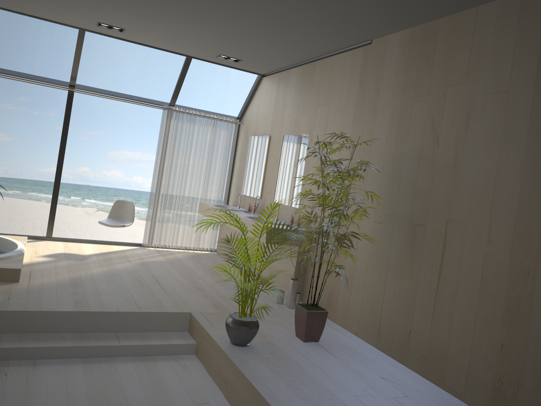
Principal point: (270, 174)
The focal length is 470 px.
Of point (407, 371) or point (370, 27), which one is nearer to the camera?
point (407, 371)

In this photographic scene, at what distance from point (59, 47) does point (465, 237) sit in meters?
15.5

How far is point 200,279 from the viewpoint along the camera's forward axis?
17.7 ft

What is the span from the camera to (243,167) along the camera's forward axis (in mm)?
7057

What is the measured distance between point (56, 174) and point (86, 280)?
2251 mm

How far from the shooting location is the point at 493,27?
3.29 metres

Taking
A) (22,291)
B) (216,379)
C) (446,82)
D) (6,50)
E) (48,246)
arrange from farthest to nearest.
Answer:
(6,50) → (48,246) → (22,291) → (446,82) → (216,379)

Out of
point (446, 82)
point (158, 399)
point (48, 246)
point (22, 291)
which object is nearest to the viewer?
point (158, 399)

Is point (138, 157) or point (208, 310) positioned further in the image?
point (138, 157)

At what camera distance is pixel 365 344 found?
3.97 meters

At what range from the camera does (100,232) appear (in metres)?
16.3

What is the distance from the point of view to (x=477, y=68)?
3.37 meters

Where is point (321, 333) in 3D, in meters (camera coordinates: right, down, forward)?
(0.42, 1.30, 3.84)

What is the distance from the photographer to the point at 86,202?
1611cm

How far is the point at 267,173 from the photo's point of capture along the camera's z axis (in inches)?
247

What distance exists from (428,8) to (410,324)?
2.45 meters

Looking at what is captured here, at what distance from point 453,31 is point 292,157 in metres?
2.55

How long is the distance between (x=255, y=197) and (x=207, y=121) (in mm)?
1479

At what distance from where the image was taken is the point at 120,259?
5.84m

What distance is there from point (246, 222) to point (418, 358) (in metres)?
2.46

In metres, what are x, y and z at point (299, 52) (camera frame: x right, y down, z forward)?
(0.33, -1.41, 5.38)

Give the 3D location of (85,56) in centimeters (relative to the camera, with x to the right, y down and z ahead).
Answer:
(-627, -402, 1587)

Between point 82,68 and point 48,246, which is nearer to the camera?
point 48,246
